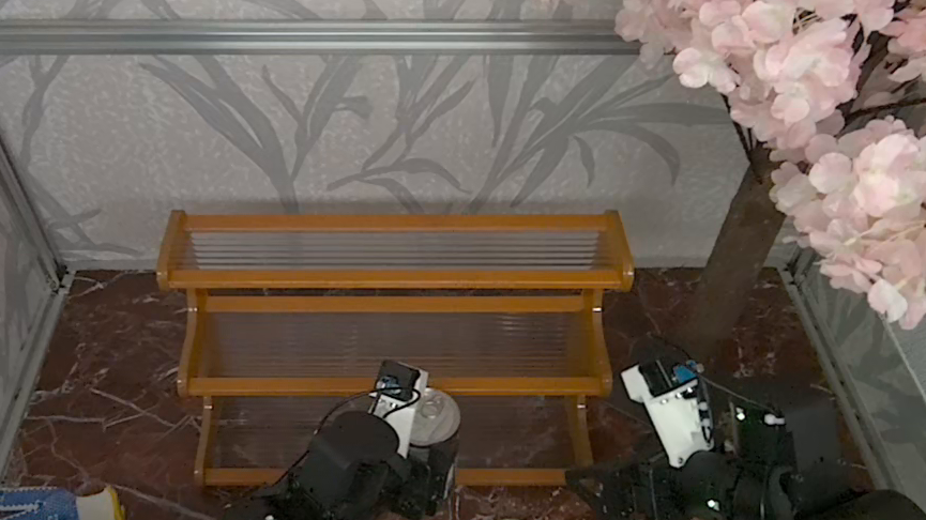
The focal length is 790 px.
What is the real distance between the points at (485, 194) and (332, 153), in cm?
23.8
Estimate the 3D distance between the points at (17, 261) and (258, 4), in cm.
55.3
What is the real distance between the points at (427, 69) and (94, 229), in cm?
57.1
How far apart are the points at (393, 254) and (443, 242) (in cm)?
8.1
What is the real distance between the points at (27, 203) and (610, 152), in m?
0.846
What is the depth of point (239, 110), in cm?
106.5
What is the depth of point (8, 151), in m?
1.079
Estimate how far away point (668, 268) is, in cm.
122.8
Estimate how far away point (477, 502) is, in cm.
97.8
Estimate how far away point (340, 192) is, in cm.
117.3
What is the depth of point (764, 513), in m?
0.567
